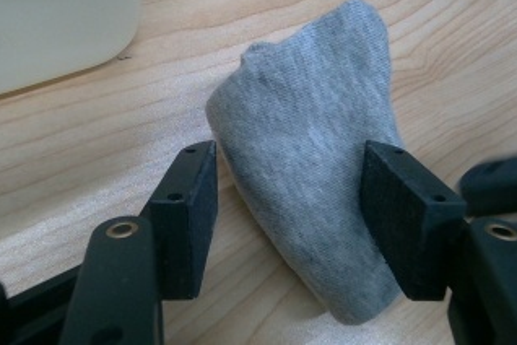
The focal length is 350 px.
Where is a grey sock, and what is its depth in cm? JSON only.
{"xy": [311, 174], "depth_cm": 9.2}
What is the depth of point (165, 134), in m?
0.122
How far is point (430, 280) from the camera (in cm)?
7.1
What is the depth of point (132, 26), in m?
0.121
